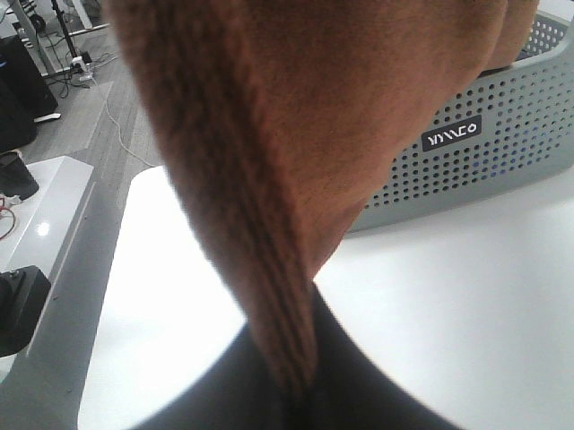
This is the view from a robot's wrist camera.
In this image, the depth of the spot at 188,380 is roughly thirty-eight centimetres.
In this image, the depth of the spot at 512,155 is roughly forty-three centimetres.
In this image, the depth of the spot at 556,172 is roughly forty-seven centimetres.
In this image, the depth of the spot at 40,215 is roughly one hundred fourteen centimetres.
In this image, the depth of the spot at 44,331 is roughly ninety-one centimetres.
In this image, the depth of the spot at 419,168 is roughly forty-two centimetres.
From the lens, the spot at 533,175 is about forty-six centimetres away.
